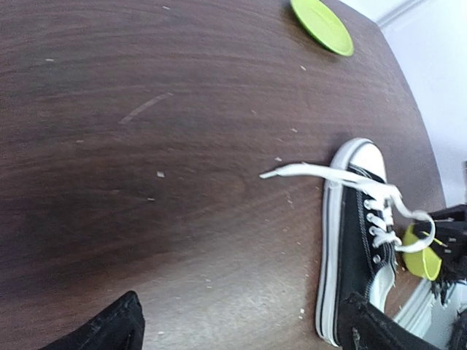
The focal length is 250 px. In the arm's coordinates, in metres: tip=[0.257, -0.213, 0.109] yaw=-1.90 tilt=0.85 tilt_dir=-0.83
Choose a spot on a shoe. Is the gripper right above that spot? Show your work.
Shoe: pixel (360, 242)
Spot straight below the gripper: (180, 282)
Error right in the image ≈ 0.182 m
Error up in the image ≈ 0.031 m
Image right, in the arm's axes = (cos(yaw), sin(yaw)) = (cos(-1.90), sin(-1.90)) = (-0.323, -0.946)
Image up, in the arm's axes = (-sin(yaw), cos(yaw)) = (0.946, -0.323)
Move = error right · image right + error up · image up = 0.182 · (-0.323, -0.946) + 0.031 · (0.946, -0.323) = (-0.029, -0.182) m
New position = tip + move = (0.257, -0.213) + (-0.029, -0.182) = (0.228, -0.395) m
Length of the move = √((-0.029)² + (-0.182)²) = 0.184 m
Lined up (within 0.02 m)? 0.184 ≥ 0.02, so no
